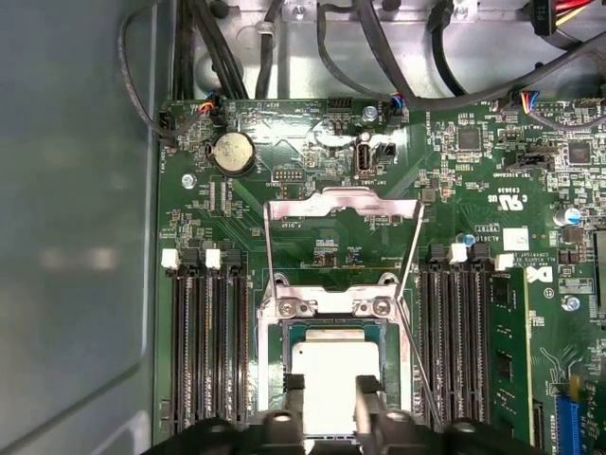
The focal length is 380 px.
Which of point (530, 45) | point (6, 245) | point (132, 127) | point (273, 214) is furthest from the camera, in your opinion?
point (530, 45)

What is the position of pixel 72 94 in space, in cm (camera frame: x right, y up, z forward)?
(-7.9, 4.8, 12.7)

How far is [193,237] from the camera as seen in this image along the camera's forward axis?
19.2 cm

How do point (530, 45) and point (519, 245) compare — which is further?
point (530, 45)

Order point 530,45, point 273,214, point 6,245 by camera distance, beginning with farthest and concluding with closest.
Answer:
point 530,45 > point 273,214 > point 6,245

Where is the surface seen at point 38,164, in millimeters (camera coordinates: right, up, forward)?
(-79, 20, 110)

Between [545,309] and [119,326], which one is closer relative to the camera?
[119,326]

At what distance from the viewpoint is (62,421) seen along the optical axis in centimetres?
12.0

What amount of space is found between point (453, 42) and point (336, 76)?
4.18 inches

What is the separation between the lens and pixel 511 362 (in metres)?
0.16

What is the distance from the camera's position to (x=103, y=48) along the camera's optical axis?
147 mm

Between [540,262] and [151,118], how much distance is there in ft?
0.69

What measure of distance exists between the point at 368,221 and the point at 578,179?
112 millimetres

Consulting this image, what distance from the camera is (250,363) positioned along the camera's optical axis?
0.19 m

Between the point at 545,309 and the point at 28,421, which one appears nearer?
the point at 28,421

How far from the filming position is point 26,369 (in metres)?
0.10

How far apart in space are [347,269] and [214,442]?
11.4 cm

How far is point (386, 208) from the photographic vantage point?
5.63 inches

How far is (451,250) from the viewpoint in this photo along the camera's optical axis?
174mm

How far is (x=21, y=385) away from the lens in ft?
0.34

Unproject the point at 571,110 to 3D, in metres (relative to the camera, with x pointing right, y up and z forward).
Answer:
(0.143, 0.065, 0.197)

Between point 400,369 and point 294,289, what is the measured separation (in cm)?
6.6

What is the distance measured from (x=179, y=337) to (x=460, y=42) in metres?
0.22
